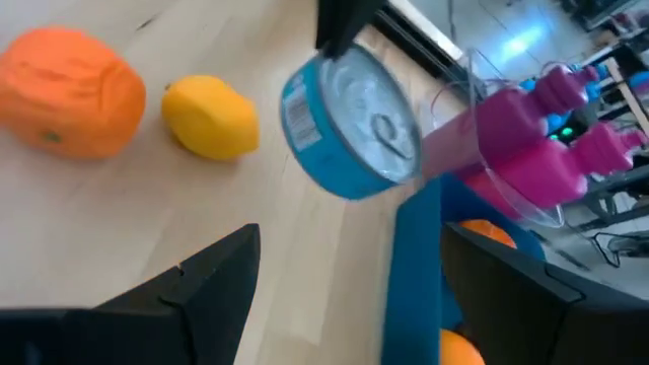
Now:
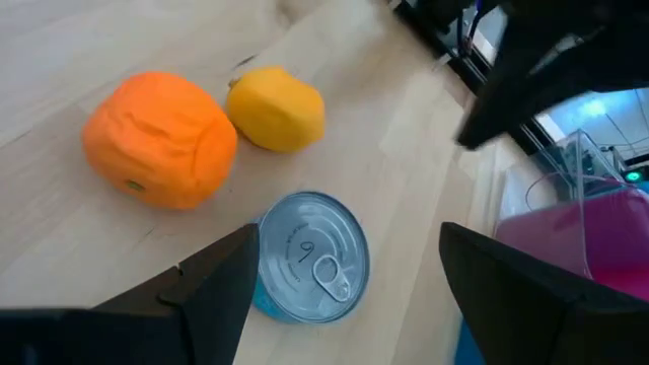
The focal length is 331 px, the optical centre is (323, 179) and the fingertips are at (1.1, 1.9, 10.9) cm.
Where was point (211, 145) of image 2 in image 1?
[114, 85]
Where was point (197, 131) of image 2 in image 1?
[97, 73]
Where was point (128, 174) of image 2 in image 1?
[39, 123]
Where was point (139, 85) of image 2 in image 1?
[30, 39]
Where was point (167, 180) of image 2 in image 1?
[78, 120]
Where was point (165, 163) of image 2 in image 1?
[72, 104]
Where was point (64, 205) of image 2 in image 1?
out of view
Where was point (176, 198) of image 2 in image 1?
[93, 139]
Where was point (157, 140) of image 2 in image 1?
[59, 84]
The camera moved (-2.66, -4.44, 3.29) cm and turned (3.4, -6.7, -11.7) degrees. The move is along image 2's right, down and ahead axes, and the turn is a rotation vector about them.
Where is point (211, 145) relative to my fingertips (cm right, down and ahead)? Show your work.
Same point in image 1: (114, 85)
Lens distortion: small
Corrected for the turn = (114, 85) rotated by (-3.4, 6.7, 11.7) degrees = (187, 77)
Shift in y = 77 - 145 = -68 px
Pixels from centre = 77 - 179 = -102 px
Depth = (focal length * move down - pixels from centre * move ahead) / shift = (331 * (-4.44) - (-102) * 3.29) / (-68) = (-1469.64 - (-335.58)) / (-68) = -1134.06 / (-68) = 16.7 cm
Right of the camera = (x - centre x) * depth / focal length = (211 - 323) * 16.7 / 331 = -5.7 cm
Down from the camera = (y - centre y) * depth / focal length = (145 - 179) * 16.7 / 331 = -1.7 cm
From the fingertips = (right, down, depth) - fingertips = (-5.7, -1.7, 16.7) - (1.1, 1.9, 10.9) = (-6.8, -3.6, 5.8) cm
Between the fingers? no
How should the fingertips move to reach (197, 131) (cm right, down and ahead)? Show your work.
Same point in image 1: (97, 73)
Lens distortion: small
Corrected for the turn = (97, 73) rotated by (-3.4, 6.7, 11.7) degrees = (175, 64)
Shift in y = 64 - 131 = -67 px
Pixels from centre = 64 - 179 = -115 px
Depth = (focal length * move down - pixels from centre * move ahead) / shift = (331 * (-4.44) - (-115) * 3.29) / (-67) = (-1469.64 - (-378.35)) / (-67) = -1091.29 / (-67) = 16.3 cm
Right of the camera = (x - centre x) * depth / focal length = (197 - 323) * 16.3 / 331 = -6.2 cm
Down from the camera = (y - centre y) * depth / focal length = (131 - 179) * 16.3 / 331 = -2.4 cm
From the fingertips = (right, down, depth) - fingertips = (-6.2, -2.4, 16.3) - (1.1, 1.9, 10.9) = (-7.3, -4.3, 5.4) cm
Between the fingers? no
